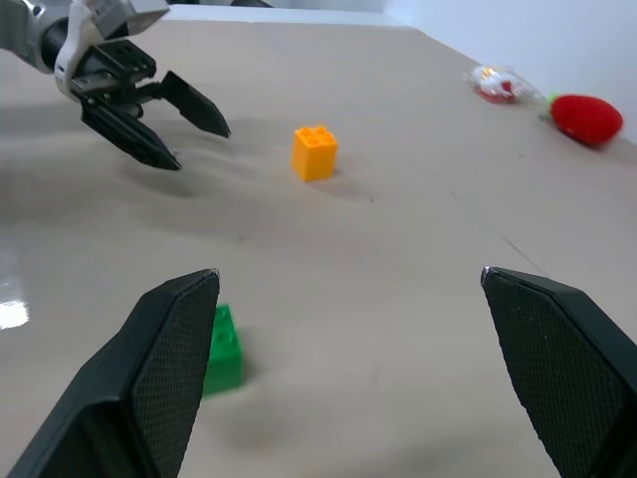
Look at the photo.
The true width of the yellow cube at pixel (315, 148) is 4 cm.
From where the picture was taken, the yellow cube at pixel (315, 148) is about 35 cm away.
